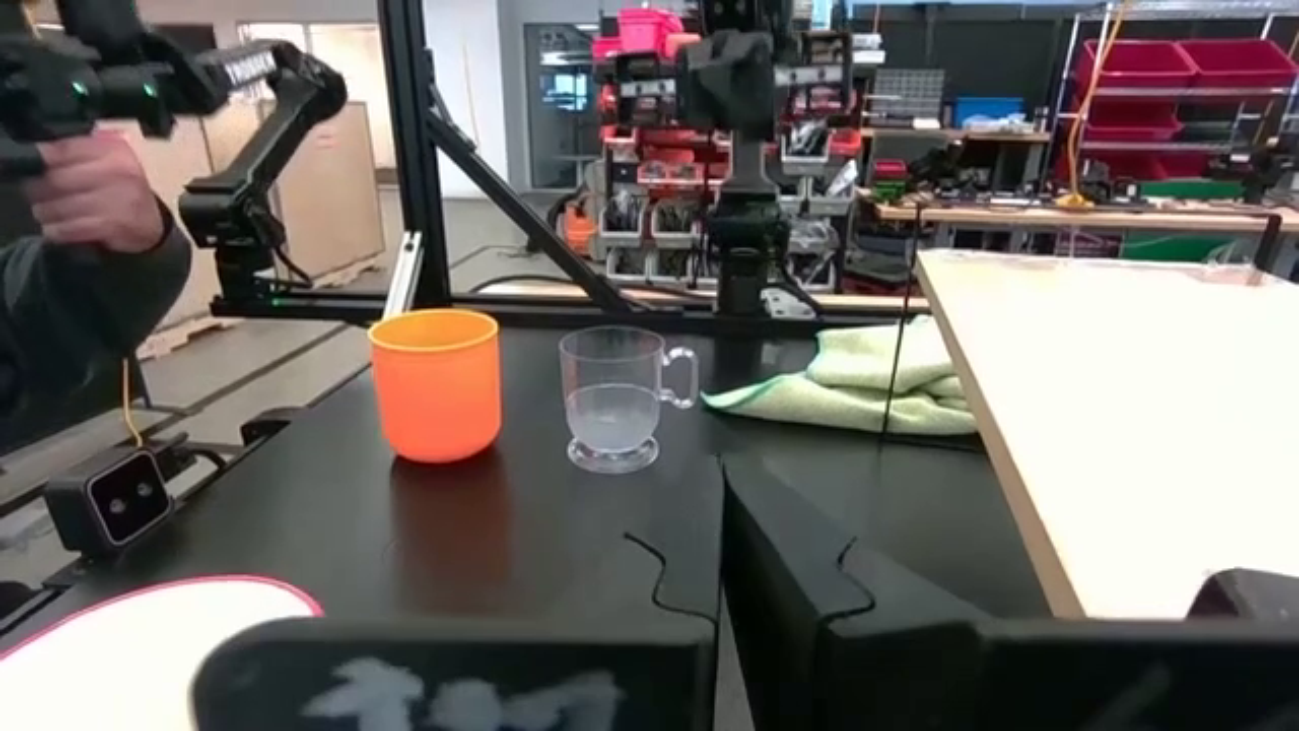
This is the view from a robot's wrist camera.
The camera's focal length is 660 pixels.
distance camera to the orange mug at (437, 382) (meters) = 0.429
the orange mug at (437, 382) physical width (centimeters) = 8.2
